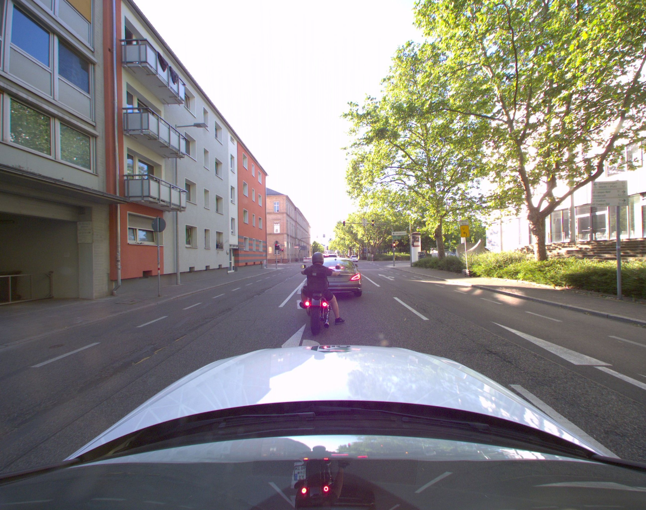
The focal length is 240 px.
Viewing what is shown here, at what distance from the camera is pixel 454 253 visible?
18085 mm

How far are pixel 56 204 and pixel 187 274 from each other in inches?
278

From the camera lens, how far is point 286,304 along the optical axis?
773 centimetres

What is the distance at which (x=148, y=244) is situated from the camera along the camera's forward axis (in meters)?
11.3

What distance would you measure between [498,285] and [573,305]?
13.4 feet

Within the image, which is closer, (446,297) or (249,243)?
(446,297)

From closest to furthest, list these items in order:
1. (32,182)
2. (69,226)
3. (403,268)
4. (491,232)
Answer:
(32,182), (69,226), (403,268), (491,232)

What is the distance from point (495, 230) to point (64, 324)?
39.3 metres

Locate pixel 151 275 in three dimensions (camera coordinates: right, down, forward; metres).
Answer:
(-8.41, 1.04, 11.54)

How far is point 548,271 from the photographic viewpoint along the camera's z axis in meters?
10.1

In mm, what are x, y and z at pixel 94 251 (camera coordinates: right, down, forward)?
(-8581, -67, 8918)

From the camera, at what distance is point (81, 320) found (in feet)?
20.8

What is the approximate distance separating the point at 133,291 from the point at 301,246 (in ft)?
179

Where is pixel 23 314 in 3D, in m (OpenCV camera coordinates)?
(-8.42, 1.66, 6.70)

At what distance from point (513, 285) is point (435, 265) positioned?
33.9 feet

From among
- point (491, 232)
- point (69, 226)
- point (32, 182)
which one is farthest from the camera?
point (491, 232)

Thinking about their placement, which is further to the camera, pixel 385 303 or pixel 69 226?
pixel 69 226

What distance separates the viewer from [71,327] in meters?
5.81

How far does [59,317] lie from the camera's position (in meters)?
6.60

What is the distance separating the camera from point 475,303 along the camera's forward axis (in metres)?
7.52

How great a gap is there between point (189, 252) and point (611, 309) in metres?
17.7

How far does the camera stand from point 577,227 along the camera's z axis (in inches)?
847

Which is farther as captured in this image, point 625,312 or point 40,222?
point 40,222
